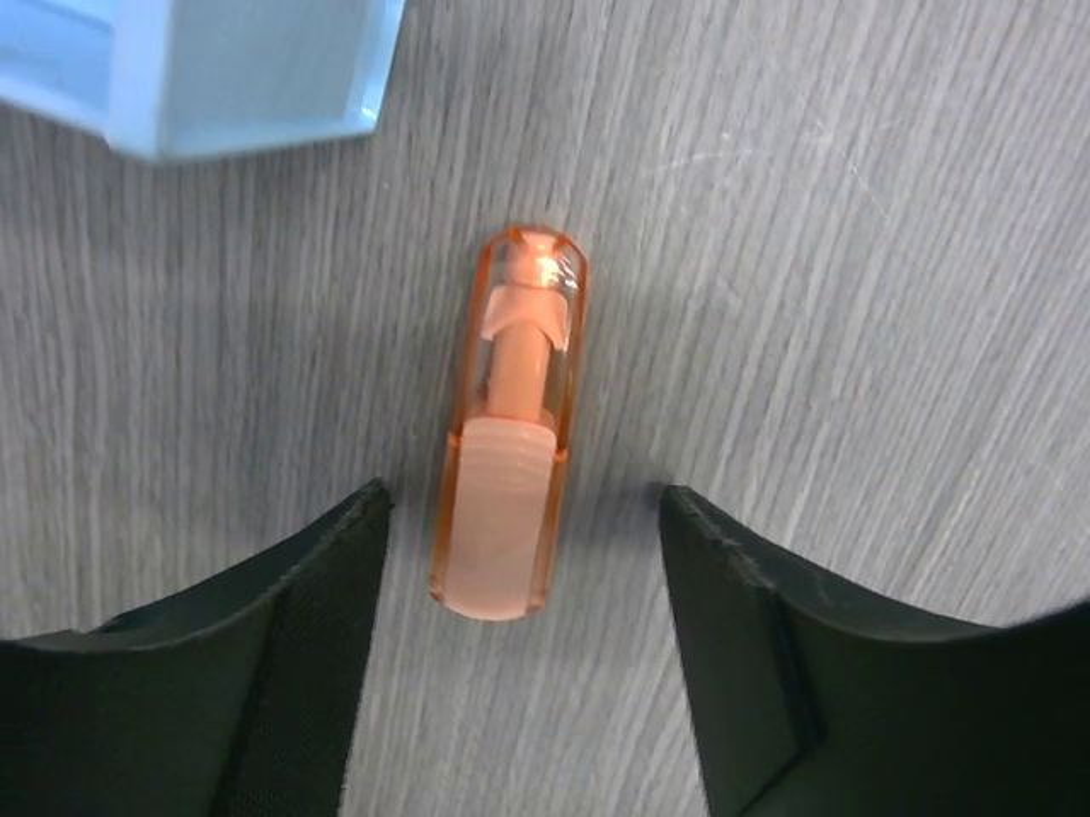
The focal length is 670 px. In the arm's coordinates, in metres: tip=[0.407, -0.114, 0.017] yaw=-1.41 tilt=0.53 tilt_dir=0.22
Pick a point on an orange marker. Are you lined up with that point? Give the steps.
Orange marker: pixel (504, 468)
Going straight down, the gripper lands at: (531, 494)
Gap right in the picture ~ -0.004 m
Gap up in the picture ~ 0.011 m
Picture right, in the arm's axes = (cos(yaw), sin(yaw)) = (cos(-1.41), sin(-1.41)) = (0.160, -0.987)
Picture up, in the arm's axes = (-sin(yaw), cos(yaw)) = (0.987, 0.160)
Move = gap right * picture right + gap up * picture up = -0.004 * (0.160, -0.987) + 0.011 * (0.987, 0.160) = (0.010, 0.006) m
Target = tip + move = (0.407, -0.114) + (0.010, 0.006) = (0.417, -0.108) m
Distance to move = sqrt(0.010**2 + 0.006**2) = 0.012 m
Lined up (within 0.02 m)? 0.012 < 0.02, so yes
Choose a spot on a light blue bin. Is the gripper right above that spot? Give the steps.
Light blue bin: pixel (176, 80)
Going straight down, the gripper lands at: (531, 494)
Gap right in the picture ~ -0.026 m
Gap up in the picture ~ 0.075 m
Picture right, in the arm's axes = (cos(yaw), sin(yaw)) = (cos(-1.41), sin(-1.41)) = (0.160, -0.987)
Picture up, in the arm's axes = (-sin(yaw), cos(yaw)) = (0.987, 0.160)
Move = gap right * picture right + gap up * picture up = -0.026 * (0.160, -0.987) + 0.075 * (0.987, 0.160) = (0.070, 0.038) m
Target = tip + move = (0.407, -0.114) + (0.070, 0.038) = (0.477, -0.076) m
Distance to move = sqrt(0.070**2 + 0.038**2) = 0.080 m
Lined up (within 0.02 m)? 0.080 >= 0.02, so no
